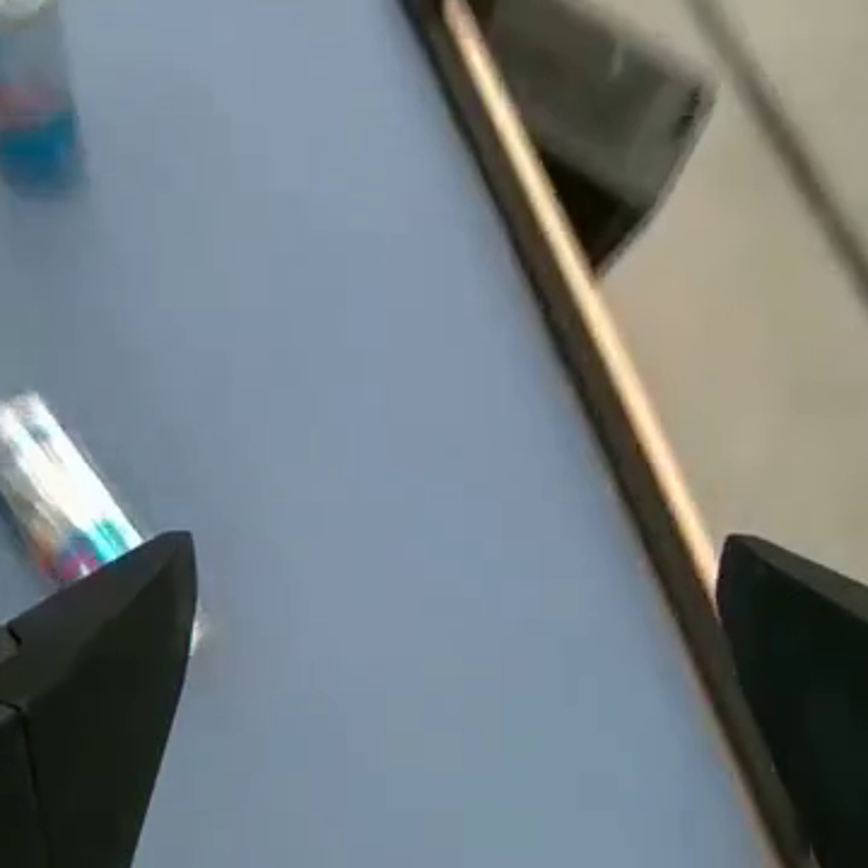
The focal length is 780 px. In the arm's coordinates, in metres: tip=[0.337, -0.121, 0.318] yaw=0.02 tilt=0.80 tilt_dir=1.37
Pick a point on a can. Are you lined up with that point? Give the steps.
Can: pixel (39, 155)
Spot straight below the gripper: (286, 716)
Offset right in the picture ≈ -0.155 m
Offset up in the picture ≈ 0.285 m
Picture right, in the arm's axes = (cos(yaw), sin(yaw)) = (cos(0.02), sin(0.02)) = (1.000, 0.020)
Picture up, in the arm's axes = (-sin(yaw), cos(yaw)) = (-0.020, 1.000)
Move = offset right × picture right + offset up × picture up = -0.155 × (1.000, 0.020) + 0.285 × (-0.020, 1.000) = (-0.161, 0.282) m
Goal = tip + move = (0.337, -0.121) + (-0.161, 0.282) = (0.176, 0.161) m
Length of the move = √((-0.161)² + 0.282²) = 0.325 m
Lined up (within 0.02 m)? 0.325 ≥ 0.02, so no
